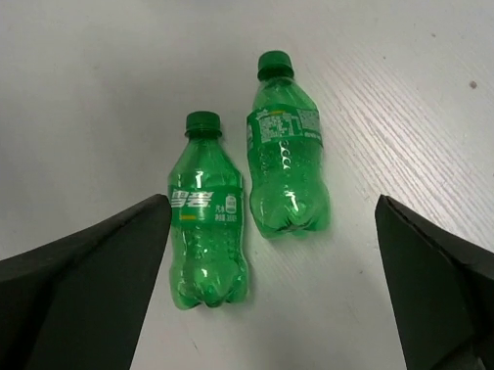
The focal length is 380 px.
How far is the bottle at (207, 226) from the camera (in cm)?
30.6
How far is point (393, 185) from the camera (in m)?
0.32
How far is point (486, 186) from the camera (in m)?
0.30
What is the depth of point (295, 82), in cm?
35.2
